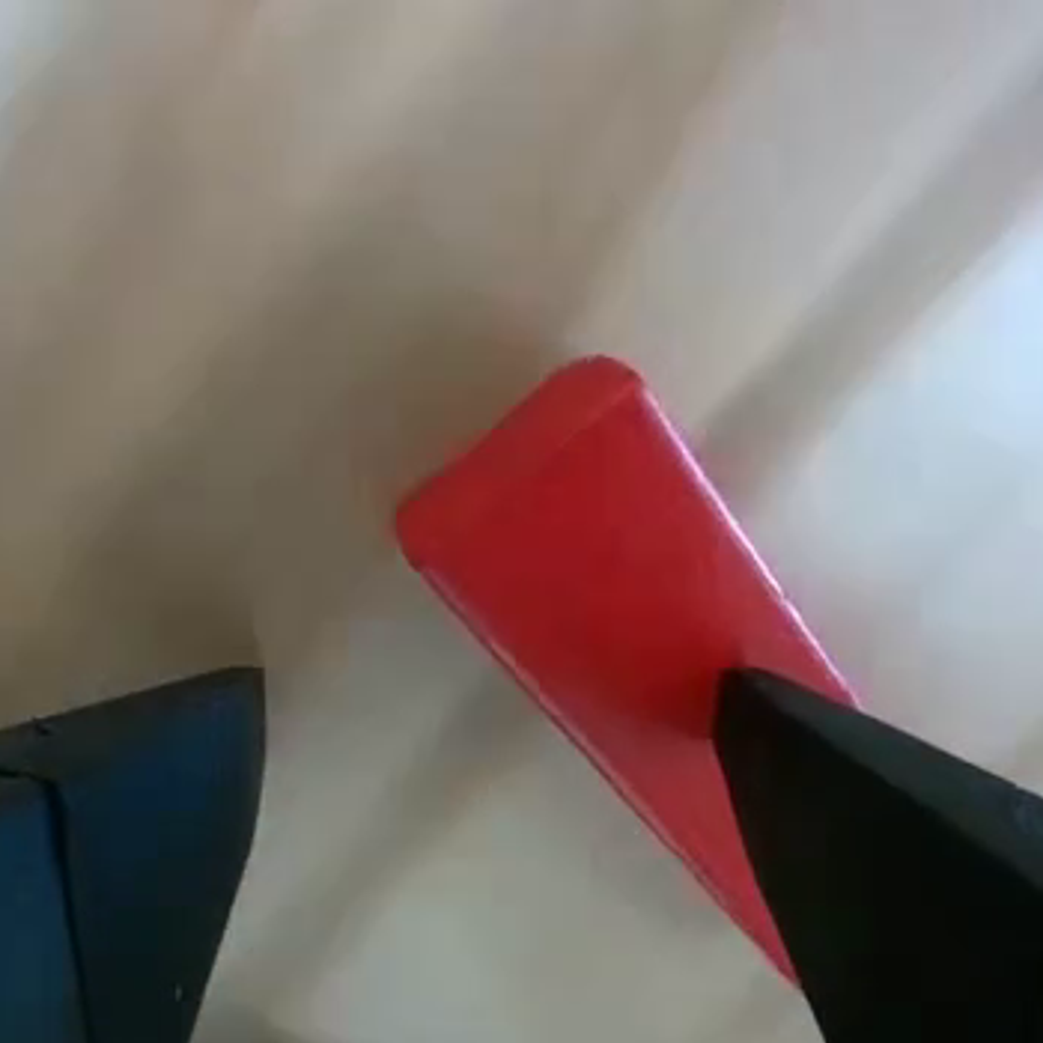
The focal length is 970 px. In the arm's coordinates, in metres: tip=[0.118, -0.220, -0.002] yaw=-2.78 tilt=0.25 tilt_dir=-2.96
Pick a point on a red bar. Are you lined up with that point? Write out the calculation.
Red bar: at (621, 612)
Spot straight below the gripper: (473, 679)
Gap right in the picture ≈ 0.011 m
Gap up in the picture ≈ 0.014 m
Picture right, in the arm's axes = (cos(yaw), sin(yaw)) = (cos(-2.78), sin(-2.78)) = (-0.935, -0.354)
Picture up, in the arm's axes = (-sin(yaw), cos(yaw)) = (0.354, -0.935)
Move = gap right × picture right + gap up × picture up = 0.011 × (-0.935, -0.354) + 0.014 × (0.354, -0.935) = (-0.005, -0.017) m
Goal = tip + move = (0.118, -0.220) + (-0.005, -0.017) = (0.113, -0.237) m
Length of the move = √((-0.005)² + (-0.017)²) = 0.018 m
Lined up (within 0.02 m)? 0.018 < 0.02, so yes
